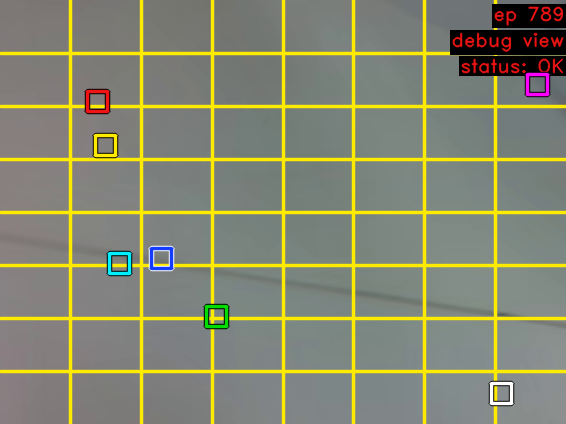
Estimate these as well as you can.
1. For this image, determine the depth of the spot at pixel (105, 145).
roughly 48.4 cm
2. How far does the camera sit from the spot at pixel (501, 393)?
roughly 49.6 cm
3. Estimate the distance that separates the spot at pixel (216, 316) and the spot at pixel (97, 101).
roughly 18.5 cm
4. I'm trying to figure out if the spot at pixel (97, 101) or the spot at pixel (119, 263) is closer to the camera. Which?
the spot at pixel (119, 263)
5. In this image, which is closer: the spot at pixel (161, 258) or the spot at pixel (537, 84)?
the spot at pixel (161, 258)
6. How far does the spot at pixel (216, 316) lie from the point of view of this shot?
roughly 41.2 cm
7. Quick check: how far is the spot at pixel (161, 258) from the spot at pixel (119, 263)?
roughly 2.8 cm
